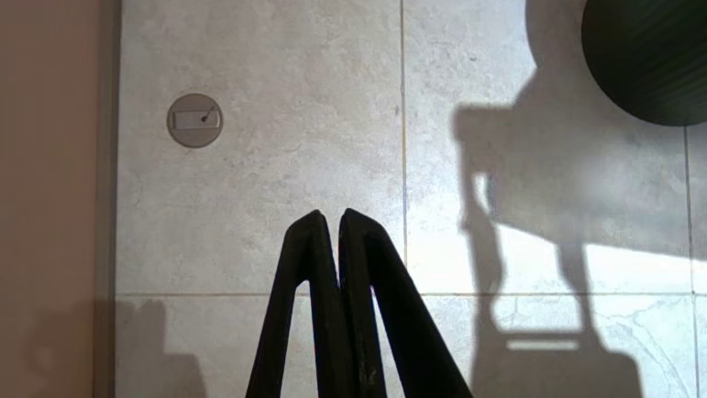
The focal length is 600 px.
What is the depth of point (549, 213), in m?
0.62
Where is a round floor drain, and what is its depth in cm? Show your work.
Location: (195, 115)
Opposite edges: (167, 120), (222, 120)
Size in the image = 222 − 167 = 55 px
Real size ≈ 5.8 cm
Depth = focal length × real size ÷ size in the image = 600 × 5.8 ÷ 55 = 63.3 cm
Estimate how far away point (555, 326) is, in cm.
61.4
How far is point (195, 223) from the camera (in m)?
0.62
